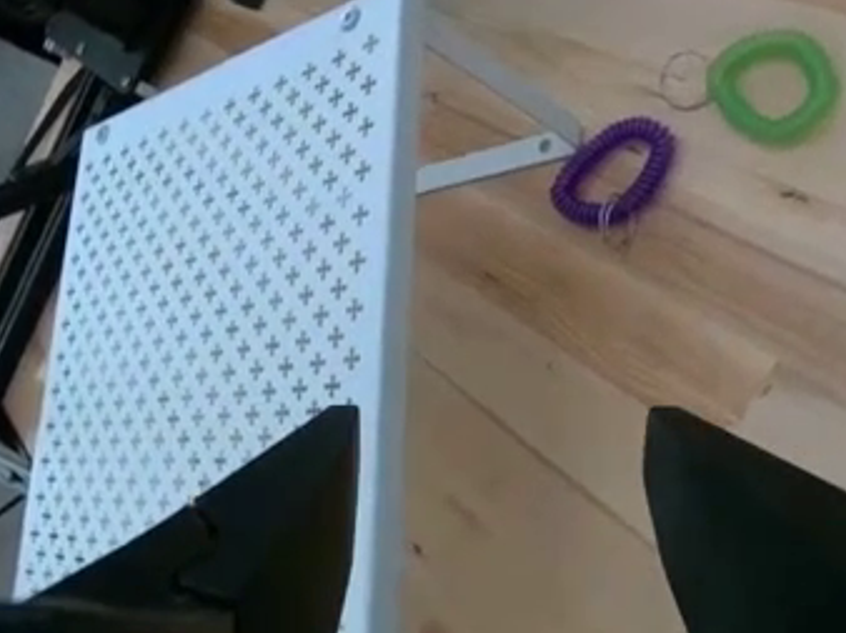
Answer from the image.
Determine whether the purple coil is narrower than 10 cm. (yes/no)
yes
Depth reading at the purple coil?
37 cm
